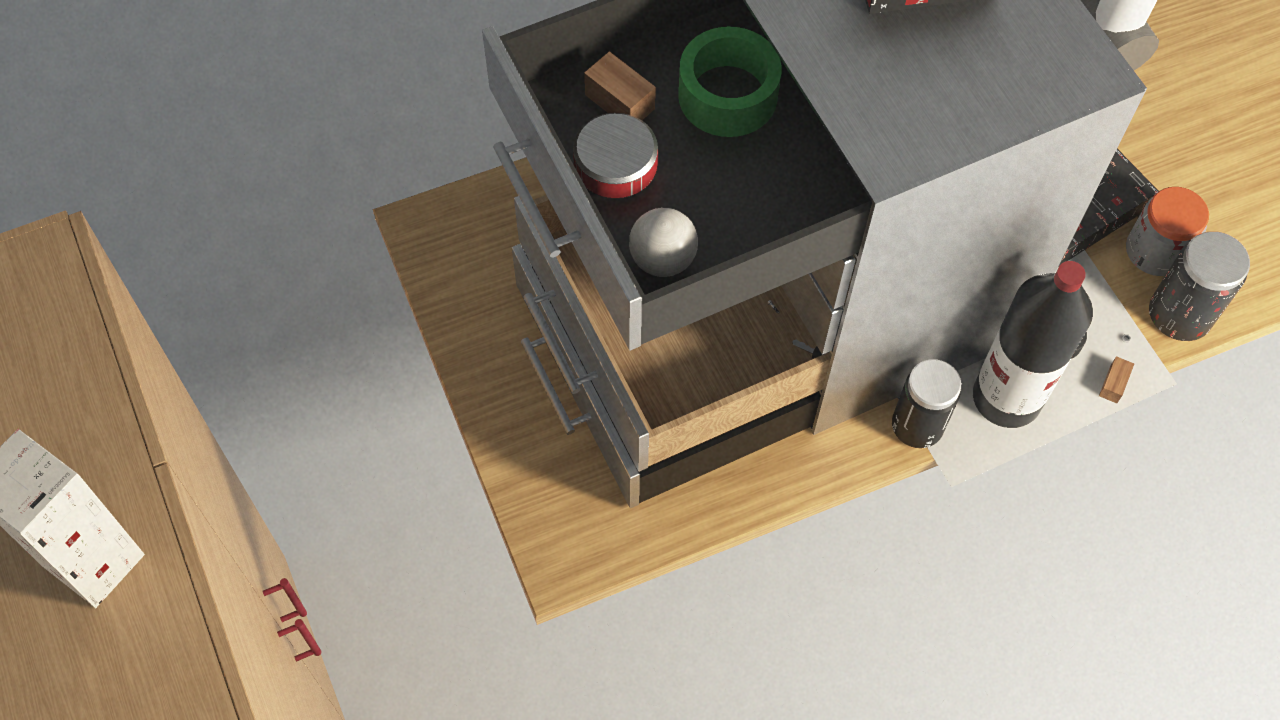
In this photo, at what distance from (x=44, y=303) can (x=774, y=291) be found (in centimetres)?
82.6

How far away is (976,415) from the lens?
6.362ft

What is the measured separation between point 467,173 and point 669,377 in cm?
134.5

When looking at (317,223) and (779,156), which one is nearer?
(779,156)

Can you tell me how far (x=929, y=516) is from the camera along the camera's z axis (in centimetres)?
275.4

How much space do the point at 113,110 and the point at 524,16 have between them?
2.789 ft

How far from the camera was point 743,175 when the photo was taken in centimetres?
158.2

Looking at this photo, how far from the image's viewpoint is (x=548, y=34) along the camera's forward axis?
5.185ft

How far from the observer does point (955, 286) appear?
171.6cm

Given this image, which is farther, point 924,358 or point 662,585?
point 662,585

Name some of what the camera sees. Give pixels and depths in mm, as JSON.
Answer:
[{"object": "jar", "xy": [1166, 229], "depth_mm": 1943}, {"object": "block", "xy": [1116, 380], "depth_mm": 1936}]

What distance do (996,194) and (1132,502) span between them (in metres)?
1.39

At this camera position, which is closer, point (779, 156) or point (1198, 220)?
point (779, 156)

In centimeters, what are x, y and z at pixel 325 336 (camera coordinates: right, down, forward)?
(-58.5, -4.4, 290.3)

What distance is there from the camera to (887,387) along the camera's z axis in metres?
1.90

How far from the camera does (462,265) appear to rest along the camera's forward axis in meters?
2.03

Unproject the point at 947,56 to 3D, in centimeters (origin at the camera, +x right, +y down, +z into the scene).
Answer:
(30.0, -29.6, 152.3)

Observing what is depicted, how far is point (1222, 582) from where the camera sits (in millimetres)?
2705
